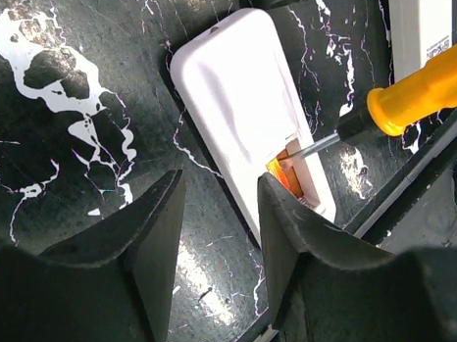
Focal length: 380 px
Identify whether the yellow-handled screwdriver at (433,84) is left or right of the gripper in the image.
right

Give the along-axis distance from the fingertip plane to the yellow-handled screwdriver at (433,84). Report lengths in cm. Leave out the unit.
1.0

